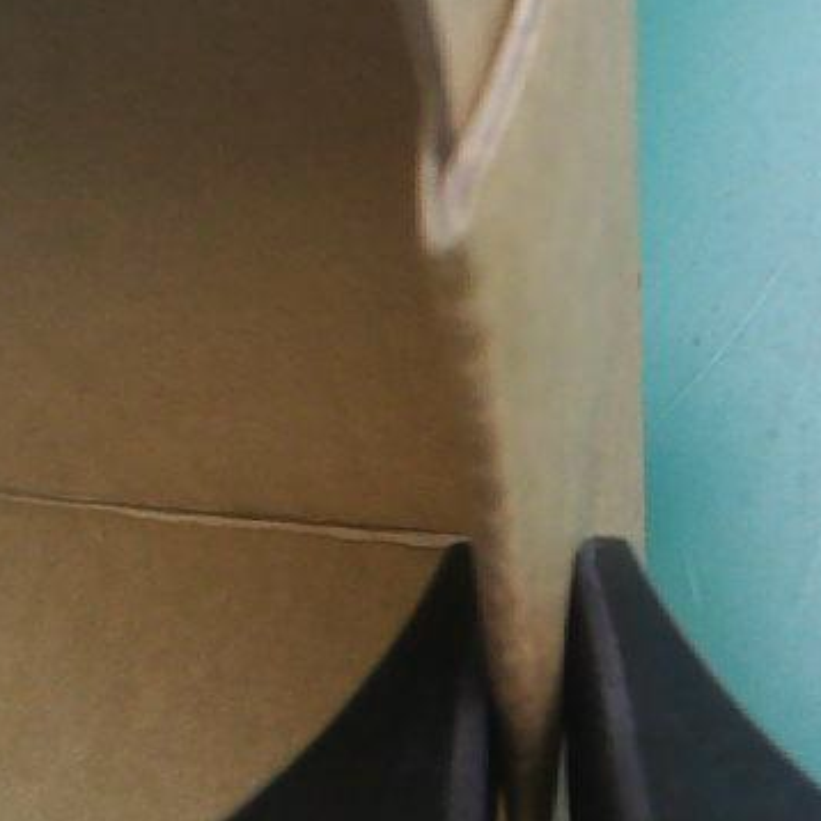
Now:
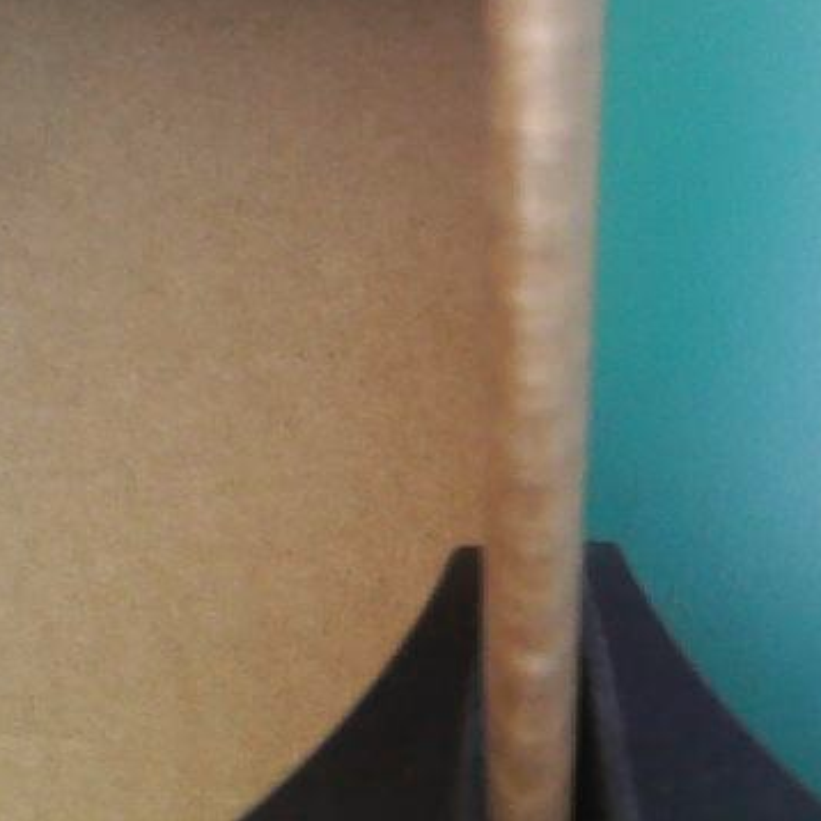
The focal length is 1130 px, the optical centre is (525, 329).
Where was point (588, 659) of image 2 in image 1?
on the gripper
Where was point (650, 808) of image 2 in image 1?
on the gripper
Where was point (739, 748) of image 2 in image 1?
on the gripper
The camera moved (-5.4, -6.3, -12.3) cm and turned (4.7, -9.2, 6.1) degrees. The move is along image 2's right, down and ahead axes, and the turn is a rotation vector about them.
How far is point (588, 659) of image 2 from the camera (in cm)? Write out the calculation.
Same point in image 1: it moves with the camera, so can't triangulate
Depth by eye: about 9.2 cm
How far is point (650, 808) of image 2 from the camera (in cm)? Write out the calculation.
Same point in image 1: it moves with the camera, so can't triangulate
Depth by eye: about 7.3 cm
